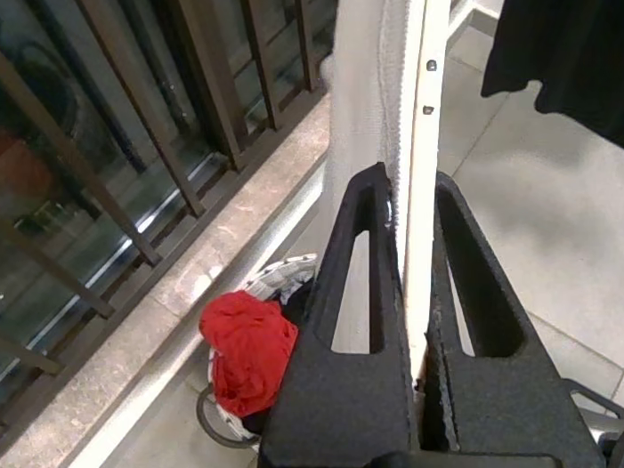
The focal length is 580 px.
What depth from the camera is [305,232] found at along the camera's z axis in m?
1.332

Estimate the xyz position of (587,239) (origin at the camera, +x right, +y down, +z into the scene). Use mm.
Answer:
(682, 14, 1390)

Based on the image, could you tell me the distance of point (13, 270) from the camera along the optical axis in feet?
2.888

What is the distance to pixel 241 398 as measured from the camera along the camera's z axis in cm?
100.0

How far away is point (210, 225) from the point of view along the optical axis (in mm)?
1209

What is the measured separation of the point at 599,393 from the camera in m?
1.203

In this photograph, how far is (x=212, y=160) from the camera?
121.2 cm

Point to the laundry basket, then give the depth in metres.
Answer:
[286,276], 1.133 metres

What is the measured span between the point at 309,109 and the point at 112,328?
2.048 ft

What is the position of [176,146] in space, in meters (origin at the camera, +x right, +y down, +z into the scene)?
(-0.243, -0.160, 1.061)

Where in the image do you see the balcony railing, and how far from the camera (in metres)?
[44,102], 0.761 metres

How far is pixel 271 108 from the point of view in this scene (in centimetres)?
119.4

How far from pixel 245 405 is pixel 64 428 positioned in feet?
1.048

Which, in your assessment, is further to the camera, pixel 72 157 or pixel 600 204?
pixel 600 204

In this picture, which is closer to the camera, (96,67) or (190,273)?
(96,67)

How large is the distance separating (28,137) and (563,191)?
49.15 inches

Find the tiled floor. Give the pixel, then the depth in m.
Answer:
(579,236), 1.400 m

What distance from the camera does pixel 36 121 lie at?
0.759 meters

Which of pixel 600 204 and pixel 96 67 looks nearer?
pixel 96 67
